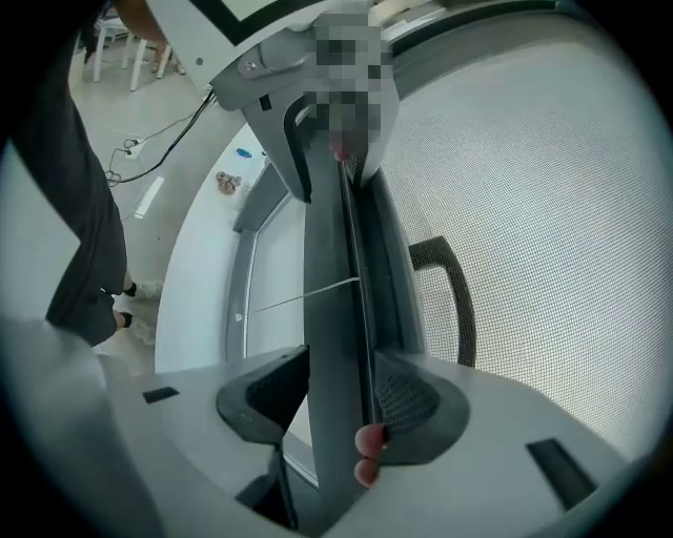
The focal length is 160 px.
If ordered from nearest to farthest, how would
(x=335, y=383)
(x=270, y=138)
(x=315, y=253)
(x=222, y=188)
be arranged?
(x=270, y=138) < (x=335, y=383) < (x=315, y=253) < (x=222, y=188)

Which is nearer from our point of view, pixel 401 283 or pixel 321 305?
pixel 401 283

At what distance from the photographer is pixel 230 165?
68.2 centimetres

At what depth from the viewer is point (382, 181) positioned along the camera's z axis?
13.6 cm

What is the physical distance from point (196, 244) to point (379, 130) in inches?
30.97

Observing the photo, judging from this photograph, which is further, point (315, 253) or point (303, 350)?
point (315, 253)

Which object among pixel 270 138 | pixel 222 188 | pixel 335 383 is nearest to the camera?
pixel 270 138

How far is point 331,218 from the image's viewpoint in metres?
0.148

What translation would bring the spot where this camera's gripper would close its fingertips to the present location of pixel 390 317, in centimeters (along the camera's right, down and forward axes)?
(4.3, -1.8, 0.3)

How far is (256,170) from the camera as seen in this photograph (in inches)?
29.64

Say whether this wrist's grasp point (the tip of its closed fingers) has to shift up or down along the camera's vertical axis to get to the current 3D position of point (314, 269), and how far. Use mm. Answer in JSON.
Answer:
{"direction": "up", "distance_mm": 53}

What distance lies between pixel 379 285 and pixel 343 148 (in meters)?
0.140

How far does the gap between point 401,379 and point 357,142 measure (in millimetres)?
175

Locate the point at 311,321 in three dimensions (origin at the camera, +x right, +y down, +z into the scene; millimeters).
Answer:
(-28, 49, 148)

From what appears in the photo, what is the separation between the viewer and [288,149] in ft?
0.330

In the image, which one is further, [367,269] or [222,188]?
[222,188]

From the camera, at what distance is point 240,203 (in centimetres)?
67.6

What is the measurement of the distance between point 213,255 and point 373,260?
72.9 cm

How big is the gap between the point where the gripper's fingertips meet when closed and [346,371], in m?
0.030

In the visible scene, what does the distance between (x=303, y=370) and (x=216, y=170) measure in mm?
1023

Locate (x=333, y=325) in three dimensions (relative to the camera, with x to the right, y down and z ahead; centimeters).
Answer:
(-0.5, 4.6, 12.7)

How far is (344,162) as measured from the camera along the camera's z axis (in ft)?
0.499

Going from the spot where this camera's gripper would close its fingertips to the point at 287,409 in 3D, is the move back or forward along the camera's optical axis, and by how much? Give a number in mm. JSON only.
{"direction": "back", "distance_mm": 32}

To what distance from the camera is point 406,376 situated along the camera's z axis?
6.5 centimetres

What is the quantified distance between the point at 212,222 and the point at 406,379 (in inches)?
33.60

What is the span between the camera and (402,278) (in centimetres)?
11.0

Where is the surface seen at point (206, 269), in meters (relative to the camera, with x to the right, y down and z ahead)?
(-0.561, -0.001, 0.553)
